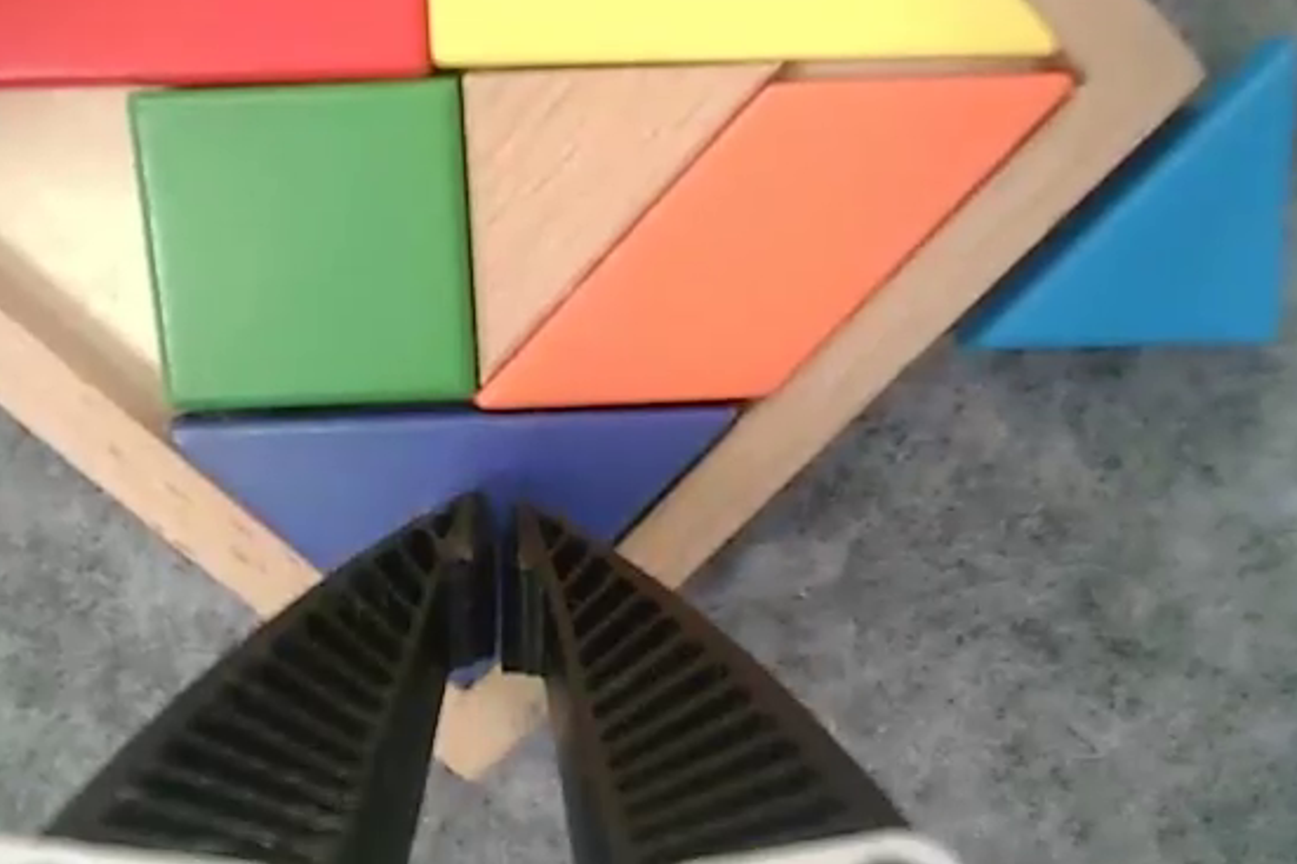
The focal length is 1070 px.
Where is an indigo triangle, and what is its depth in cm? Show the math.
Pixel: (443, 457)
Edge pixels: (234, 494), (683, 472)
Size in pixels = √((683 - 234)² + (494 - 472)²) = 450 px
True size ≈ 5.2 cm
Distance = focal length × true size / size in pixels = 1070 × 5.2 / 450 = 12.4 cm
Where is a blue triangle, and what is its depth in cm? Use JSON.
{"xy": [1159, 246], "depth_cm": 12.2}
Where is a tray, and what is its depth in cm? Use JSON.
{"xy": [912, 304], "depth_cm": 12.2}
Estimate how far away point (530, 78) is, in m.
0.11
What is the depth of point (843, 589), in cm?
13.9
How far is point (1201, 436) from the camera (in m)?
0.14
